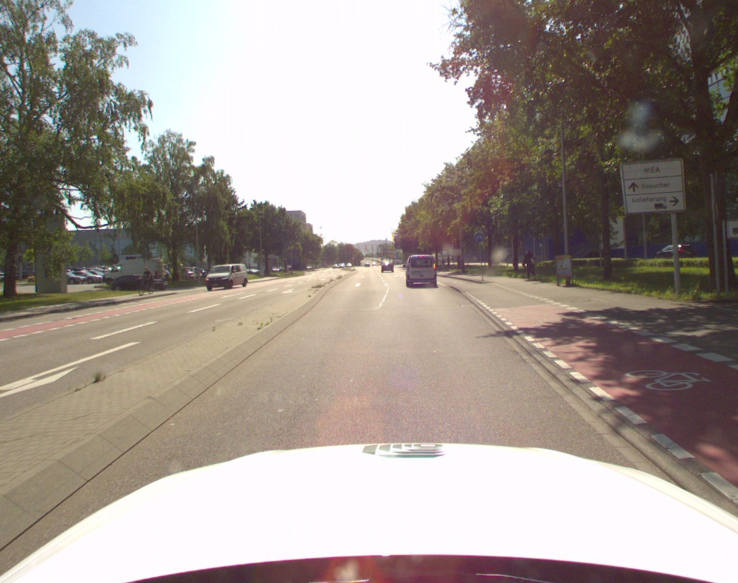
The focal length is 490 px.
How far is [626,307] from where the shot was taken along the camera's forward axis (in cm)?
1155

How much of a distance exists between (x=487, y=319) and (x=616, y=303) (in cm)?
350

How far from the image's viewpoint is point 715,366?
18.9 feet

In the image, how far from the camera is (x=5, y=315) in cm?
2189

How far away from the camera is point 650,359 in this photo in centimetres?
646

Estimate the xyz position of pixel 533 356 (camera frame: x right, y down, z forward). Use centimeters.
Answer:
(256, 97, 750)

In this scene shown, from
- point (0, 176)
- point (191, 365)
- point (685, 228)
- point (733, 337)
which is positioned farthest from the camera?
point (0, 176)

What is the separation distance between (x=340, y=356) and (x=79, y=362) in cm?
448

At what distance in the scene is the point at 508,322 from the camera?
11.2 metres

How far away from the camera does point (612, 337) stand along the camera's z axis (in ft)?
26.8

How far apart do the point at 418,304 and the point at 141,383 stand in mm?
11617

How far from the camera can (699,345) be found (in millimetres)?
6945

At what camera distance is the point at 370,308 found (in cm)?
1564

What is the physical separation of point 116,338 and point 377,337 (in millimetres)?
6552

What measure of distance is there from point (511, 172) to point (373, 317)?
24.4 m

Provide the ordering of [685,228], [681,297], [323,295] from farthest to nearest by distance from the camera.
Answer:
[685,228]
[323,295]
[681,297]

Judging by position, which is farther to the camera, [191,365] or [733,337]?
[733,337]

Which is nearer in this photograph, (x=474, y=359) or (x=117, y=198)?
(x=474, y=359)

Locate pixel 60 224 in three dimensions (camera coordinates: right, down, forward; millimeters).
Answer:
(-20130, -4417, 33372)

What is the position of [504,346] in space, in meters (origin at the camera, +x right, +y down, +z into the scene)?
(2.32, 0.92, 8.28)

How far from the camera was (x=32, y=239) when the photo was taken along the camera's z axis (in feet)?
105

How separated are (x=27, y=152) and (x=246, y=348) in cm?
3118
